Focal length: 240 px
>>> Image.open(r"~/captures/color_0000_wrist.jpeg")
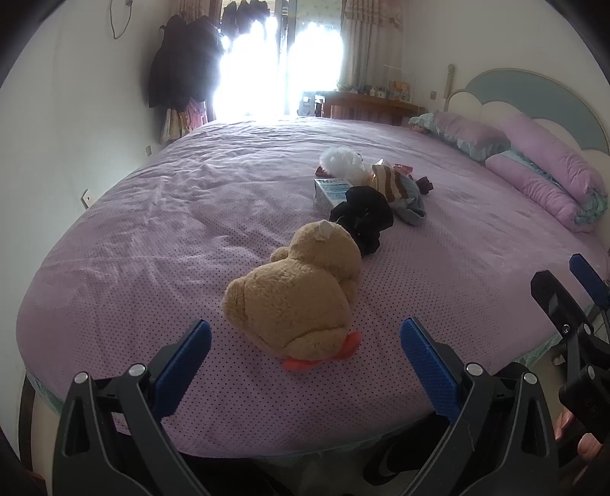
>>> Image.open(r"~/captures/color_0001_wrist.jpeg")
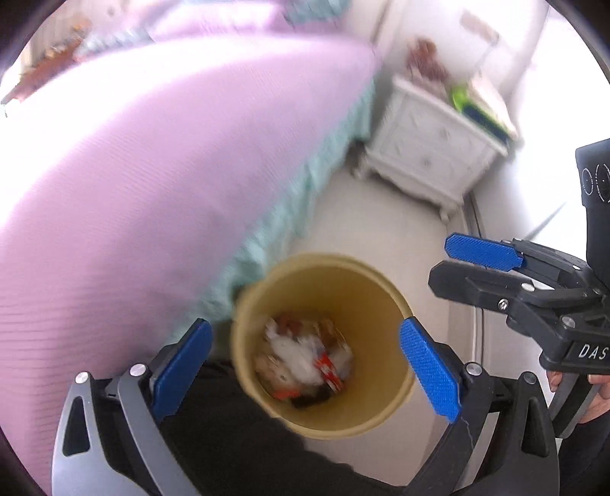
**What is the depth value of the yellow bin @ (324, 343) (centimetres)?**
53 centimetres

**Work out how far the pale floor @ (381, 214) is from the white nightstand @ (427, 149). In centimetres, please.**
32 centimetres

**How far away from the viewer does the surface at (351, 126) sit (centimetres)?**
66 centimetres

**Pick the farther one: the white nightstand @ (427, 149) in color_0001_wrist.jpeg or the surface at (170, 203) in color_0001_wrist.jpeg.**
the white nightstand @ (427, 149) in color_0001_wrist.jpeg

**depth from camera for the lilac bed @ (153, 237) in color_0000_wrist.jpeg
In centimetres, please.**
26 centimetres

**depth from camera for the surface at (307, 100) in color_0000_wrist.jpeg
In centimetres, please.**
194 centimetres

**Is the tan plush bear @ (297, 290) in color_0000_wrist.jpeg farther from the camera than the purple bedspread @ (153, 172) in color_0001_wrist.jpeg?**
yep

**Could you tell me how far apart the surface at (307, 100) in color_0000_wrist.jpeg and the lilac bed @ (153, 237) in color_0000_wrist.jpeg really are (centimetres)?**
225 centimetres

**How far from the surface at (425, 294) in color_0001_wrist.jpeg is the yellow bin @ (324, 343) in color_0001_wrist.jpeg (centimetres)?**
41 centimetres

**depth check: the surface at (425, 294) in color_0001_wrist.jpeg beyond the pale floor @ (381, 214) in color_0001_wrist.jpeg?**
nope

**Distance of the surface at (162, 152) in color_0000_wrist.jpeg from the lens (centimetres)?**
65 centimetres

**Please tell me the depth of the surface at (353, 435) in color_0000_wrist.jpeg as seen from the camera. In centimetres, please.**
15 centimetres

